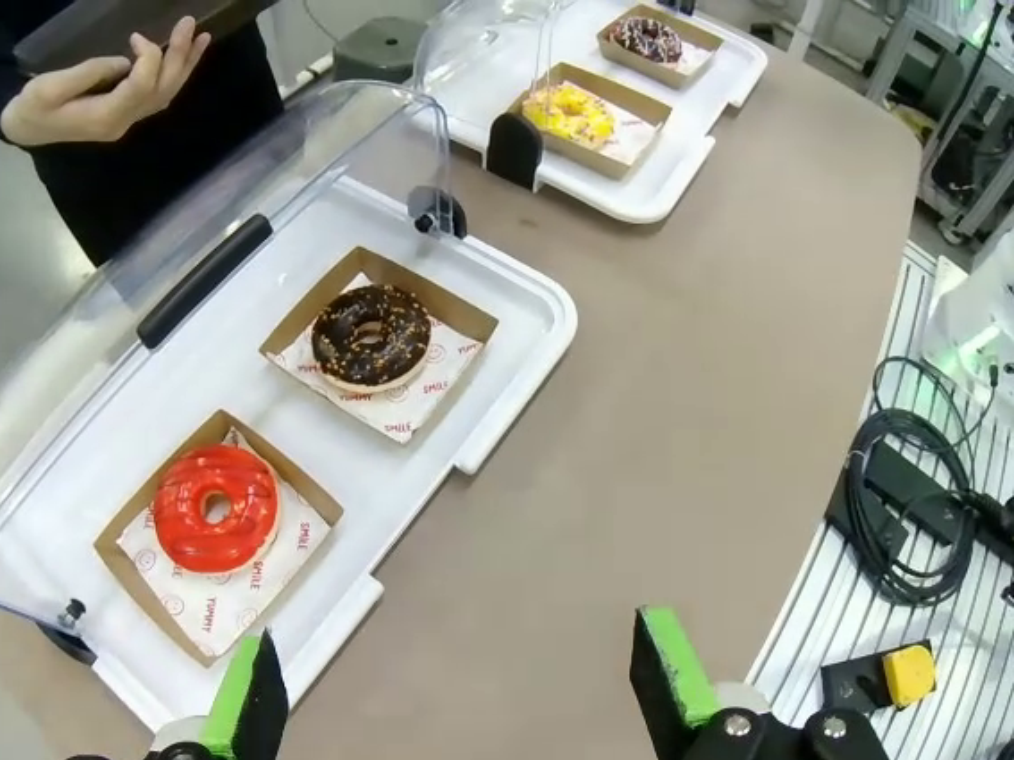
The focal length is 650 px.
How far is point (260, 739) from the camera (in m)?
0.124
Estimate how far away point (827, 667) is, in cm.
53.9
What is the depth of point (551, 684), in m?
0.420
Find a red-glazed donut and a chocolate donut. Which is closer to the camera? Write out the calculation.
Red-glazed donut: pixel (229, 472), depth: about 43.4 cm
Chocolate donut: pixel (372, 331), depth: about 49.5 cm
Compare the depths: 43.4 < 49.5
Answer: red-glazed donut
